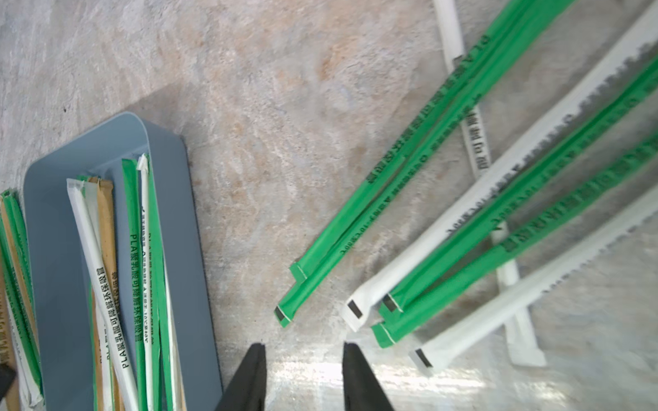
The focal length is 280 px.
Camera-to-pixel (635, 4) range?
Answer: It's about 13.8 centimetres away.
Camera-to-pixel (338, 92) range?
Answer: It's about 18.9 centimetres away.
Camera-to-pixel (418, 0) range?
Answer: It's about 17.0 centimetres away.
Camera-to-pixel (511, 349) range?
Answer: It's about 15.8 centimetres away.
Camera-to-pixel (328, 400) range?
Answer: It's about 19.6 centimetres away.
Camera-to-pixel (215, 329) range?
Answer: It's about 22.7 centimetres away.
